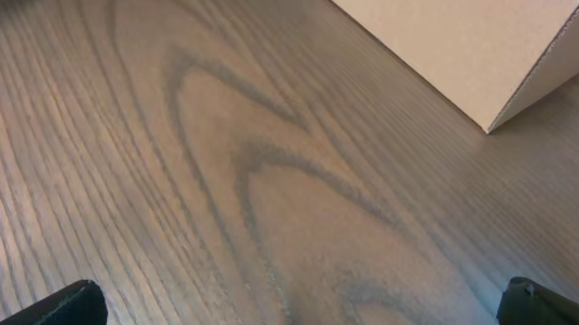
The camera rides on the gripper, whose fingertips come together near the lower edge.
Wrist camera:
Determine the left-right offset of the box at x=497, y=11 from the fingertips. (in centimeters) right 11.0 centimeters
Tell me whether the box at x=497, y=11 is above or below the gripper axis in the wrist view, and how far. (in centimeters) up 5.3 centimeters
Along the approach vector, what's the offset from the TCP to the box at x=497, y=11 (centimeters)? about 16.9 centimeters
